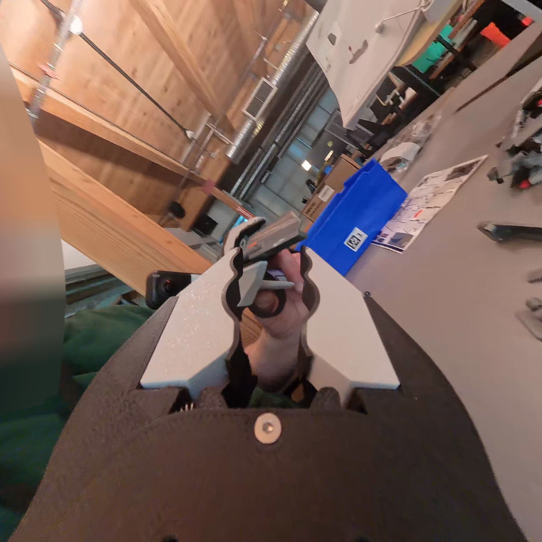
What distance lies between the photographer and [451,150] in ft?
1.341

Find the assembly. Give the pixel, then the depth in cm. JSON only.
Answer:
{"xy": [272, 234], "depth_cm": 14.5}

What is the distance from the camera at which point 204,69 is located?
3.613 meters

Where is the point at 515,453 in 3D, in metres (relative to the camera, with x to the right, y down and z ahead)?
(0.122, 0.091, 0.114)

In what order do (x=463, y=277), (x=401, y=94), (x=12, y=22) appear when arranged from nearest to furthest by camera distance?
(x=463, y=277), (x=12, y=22), (x=401, y=94)

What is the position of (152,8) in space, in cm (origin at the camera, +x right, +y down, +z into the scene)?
(-108.4, -239.7, 207.7)

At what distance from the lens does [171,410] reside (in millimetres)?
56

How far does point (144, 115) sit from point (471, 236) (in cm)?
418.2

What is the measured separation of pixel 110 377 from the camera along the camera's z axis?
0.206 feet

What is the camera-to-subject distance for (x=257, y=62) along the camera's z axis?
169.34 inches

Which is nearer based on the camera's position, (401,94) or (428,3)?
(428,3)

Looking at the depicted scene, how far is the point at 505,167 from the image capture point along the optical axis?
0.203 m

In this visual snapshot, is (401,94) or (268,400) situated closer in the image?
(268,400)

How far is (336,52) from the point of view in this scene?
39.3 centimetres

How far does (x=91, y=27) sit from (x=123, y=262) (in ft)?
9.411

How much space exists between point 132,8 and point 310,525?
372.1 cm

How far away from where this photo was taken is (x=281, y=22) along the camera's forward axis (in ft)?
13.452

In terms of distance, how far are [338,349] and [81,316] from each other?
416mm
